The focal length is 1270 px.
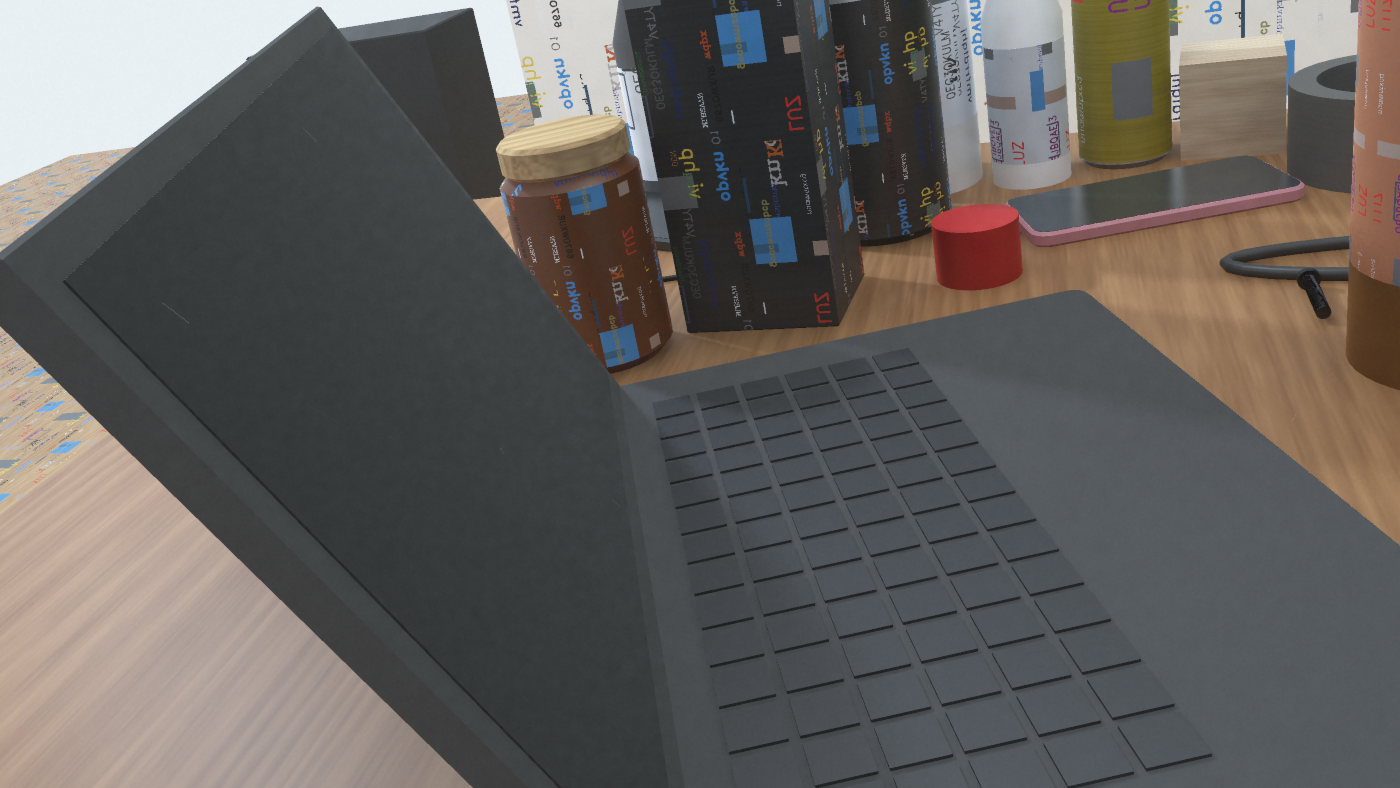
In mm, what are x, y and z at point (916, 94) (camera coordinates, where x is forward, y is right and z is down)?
(665, 113, -157)

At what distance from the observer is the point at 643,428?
20.29 inches

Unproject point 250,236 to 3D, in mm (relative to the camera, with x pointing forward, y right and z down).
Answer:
(283, -100, -35)

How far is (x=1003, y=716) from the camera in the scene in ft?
1.060

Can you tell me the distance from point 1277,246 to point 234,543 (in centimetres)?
51.6

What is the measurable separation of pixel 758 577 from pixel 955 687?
0.273 feet

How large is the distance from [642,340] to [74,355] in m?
0.406

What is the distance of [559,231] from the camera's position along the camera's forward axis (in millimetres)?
568

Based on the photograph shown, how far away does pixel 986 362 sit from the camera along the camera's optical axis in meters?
0.514

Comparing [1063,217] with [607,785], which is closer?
[607,785]

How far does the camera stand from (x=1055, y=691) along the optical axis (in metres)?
0.328

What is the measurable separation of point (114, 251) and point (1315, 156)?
0.611m

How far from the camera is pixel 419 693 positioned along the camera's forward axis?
0.759 feet

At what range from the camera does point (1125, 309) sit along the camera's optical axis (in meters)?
0.566

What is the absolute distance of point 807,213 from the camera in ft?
1.919

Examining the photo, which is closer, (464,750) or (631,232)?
(464,750)

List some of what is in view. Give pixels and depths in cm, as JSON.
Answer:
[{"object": "phone", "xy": [1153, 200], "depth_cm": 66.4}, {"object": "bolt", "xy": [1314, 291], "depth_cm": 53.2}]

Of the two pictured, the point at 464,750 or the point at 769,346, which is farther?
the point at 769,346
